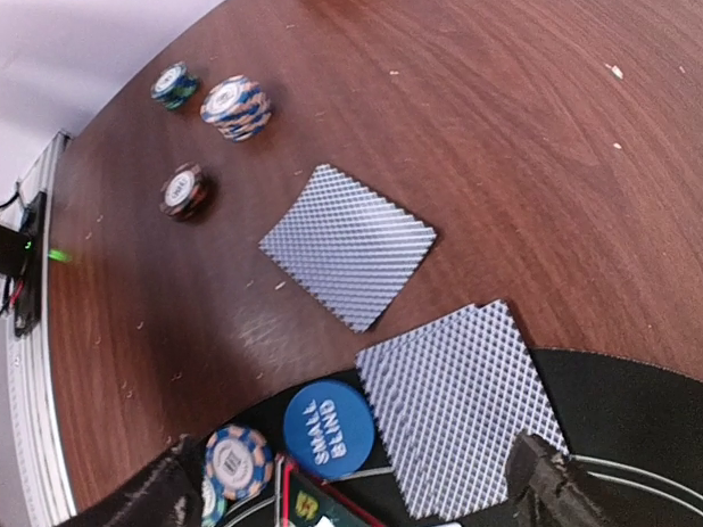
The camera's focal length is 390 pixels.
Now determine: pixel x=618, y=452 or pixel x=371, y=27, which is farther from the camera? pixel x=371, y=27
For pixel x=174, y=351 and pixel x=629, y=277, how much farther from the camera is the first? about 8.8 cm
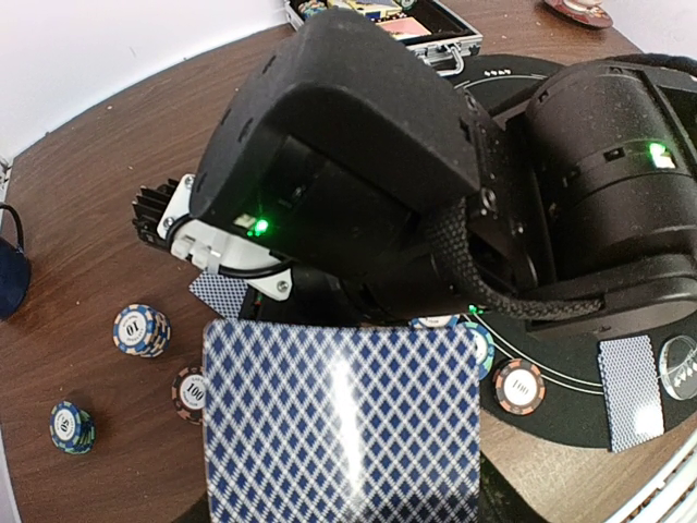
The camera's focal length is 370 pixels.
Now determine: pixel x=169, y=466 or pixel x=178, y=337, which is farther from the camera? pixel x=178, y=337
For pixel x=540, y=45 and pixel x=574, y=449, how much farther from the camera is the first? about 21.2 cm
